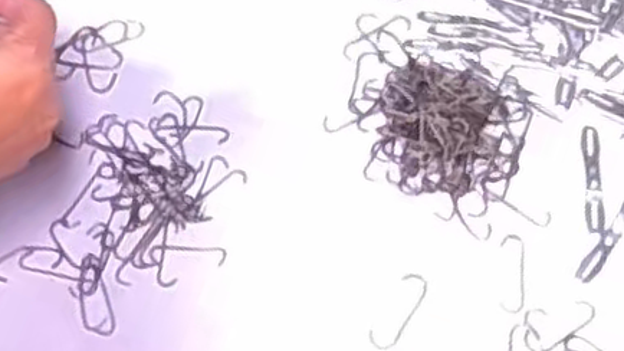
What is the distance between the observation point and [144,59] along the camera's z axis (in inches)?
22.37

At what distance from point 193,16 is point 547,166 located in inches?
9.09

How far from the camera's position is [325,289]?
49.9 centimetres

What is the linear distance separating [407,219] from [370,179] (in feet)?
0.104

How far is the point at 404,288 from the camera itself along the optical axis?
1.634ft

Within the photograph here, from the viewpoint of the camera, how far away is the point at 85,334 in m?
0.487

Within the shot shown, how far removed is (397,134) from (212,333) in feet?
0.505

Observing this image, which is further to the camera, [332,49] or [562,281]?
[332,49]

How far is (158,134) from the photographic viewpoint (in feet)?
1.773

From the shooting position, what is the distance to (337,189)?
52.6cm

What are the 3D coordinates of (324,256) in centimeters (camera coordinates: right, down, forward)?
(0.7, 4.4, 50.8)

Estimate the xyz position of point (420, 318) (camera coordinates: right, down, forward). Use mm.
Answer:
(57, 75, 490)

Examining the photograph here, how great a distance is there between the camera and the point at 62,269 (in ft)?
1.649

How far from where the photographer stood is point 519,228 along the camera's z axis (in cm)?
51.4

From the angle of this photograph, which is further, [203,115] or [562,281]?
[203,115]

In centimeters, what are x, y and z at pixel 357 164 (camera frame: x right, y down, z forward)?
(2.6, -0.6, 53.3)

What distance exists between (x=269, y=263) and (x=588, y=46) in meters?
0.234

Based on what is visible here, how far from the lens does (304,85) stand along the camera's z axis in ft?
1.832

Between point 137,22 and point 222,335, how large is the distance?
20.9cm

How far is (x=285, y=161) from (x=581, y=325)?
0.184 metres
